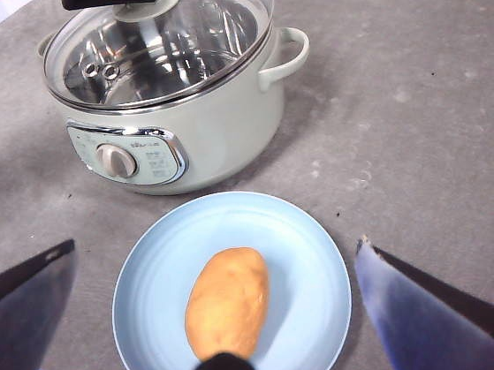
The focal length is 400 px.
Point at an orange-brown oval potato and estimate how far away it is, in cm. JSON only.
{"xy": [227, 305], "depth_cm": 29.2}
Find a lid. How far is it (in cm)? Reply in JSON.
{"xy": [135, 56], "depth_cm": 49.1}
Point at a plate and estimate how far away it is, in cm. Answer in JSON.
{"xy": [306, 325], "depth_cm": 32.5}
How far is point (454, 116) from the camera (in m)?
0.443
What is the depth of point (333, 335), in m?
0.309
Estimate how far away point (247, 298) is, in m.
0.297
